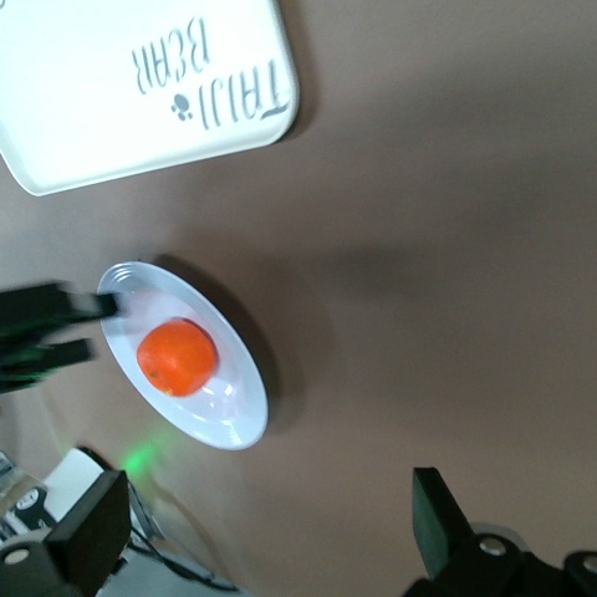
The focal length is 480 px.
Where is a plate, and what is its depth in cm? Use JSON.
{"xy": [224, 416], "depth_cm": 51.1}
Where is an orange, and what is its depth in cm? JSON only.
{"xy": [178, 355], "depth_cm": 44.1}
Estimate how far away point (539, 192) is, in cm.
25.1
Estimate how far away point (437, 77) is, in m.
0.25
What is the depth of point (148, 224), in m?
0.45
